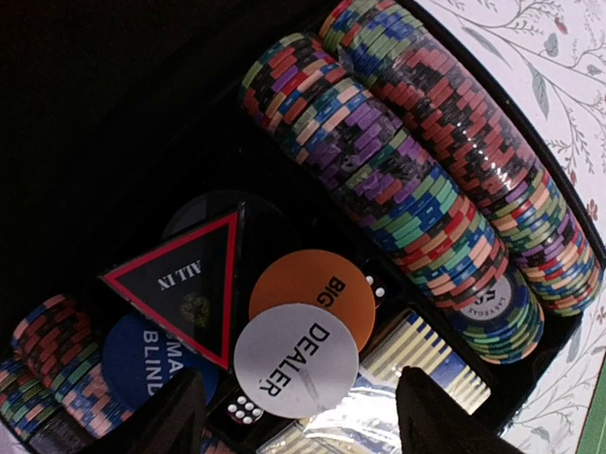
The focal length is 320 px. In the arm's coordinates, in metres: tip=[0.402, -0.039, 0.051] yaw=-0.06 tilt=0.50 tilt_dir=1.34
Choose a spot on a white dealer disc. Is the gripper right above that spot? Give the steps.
White dealer disc: pixel (295, 355)
Where the gripper would land: (296, 363)
Error right in the image: about 0.000 m
Error up in the image: about 0.003 m
Image right, in the arm's axes = (cos(yaw), sin(yaw)) = (cos(-0.06), sin(-0.06)) = (0.998, -0.060)
Image up, in the arm's axes = (-sin(yaw), cos(yaw)) = (0.060, 0.998)
Move = error right * image right + error up * image up = 0.000 * (0.998, -0.060) + 0.003 * (0.060, 0.998) = (0.000, 0.003) m
New position = tip + move = (0.402, -0.039) + (0.000, 0.003) = (0.402, -0.036) m
Distance to move = sqrt(0.000^2 + 0.003^2) = 0.003 m
Lined up (within 0.02 m)? 0.003 < 0.02, so yes
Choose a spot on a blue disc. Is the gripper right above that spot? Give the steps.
Blue disc: pixel (142, 357)
Where the gripper would land: (296, 363)
Error right in the image: about -0.059 m
Error up in the image: about 0.001 m
Image right, in the arm's axes = (cos(yaw), sin(yaw)) = (cos(-0.06), sin(-0.06)) = (0.998, -0.060)
Image up, in the arm's axes = (-sin(yaw), cos(yaw)) = (0.060, 0.998)
Move = error right * image right + error up * image up = -0.059 * (0.998, -0.060) + 0.001 * (0.060, 0.998) = (-0.059, 0.005) m
New position = tip + move = (0.402, -0.039) + (-0.059, 0.005) = (0.343, -0.034) m
Distance to move = sqrt((-0.059)^2 + 0.005^2) = 0.059 m
Lined up (within 0.02 m)? 0.059 >= 0.02, so no
